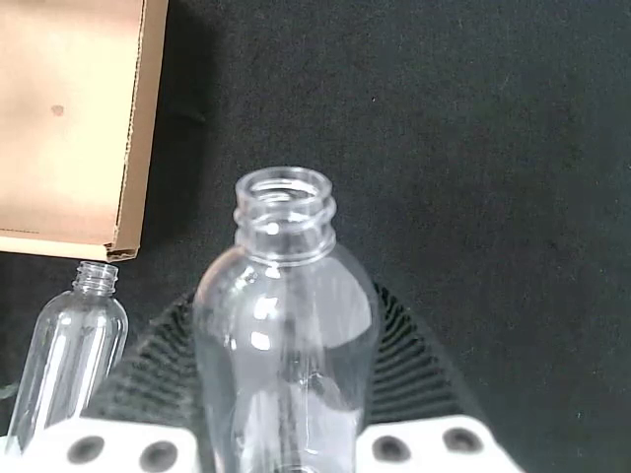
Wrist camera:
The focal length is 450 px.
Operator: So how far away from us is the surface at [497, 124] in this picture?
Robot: The distance from the camera to the surface at [497, 124] comes out to 271 millimetres.
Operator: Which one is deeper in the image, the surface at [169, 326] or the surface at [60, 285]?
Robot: Between the surface at [60, 285] and the surface at [169, 326], the greater distance from the camera belongs to the surface at [60, 285].
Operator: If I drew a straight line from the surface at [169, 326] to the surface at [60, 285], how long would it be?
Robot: The straight-line distance between the surface at [169, 326] and the surface at [60, 285] is 165 millimetres.
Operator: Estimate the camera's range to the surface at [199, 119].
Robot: Measured from the camera, the surface at [199, 119] is 252 millimetres away.
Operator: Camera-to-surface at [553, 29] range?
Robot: The surface at [553, 29] sits 275 millimetres from the camera.
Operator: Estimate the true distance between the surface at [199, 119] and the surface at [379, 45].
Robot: Taking depth into account, the surface at [199, 119] and the surface at [379, 45] are 113 millimetres apart.
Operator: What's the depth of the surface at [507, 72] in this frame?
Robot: The surface at [507, 72] is at a depth of 272 millimetres.
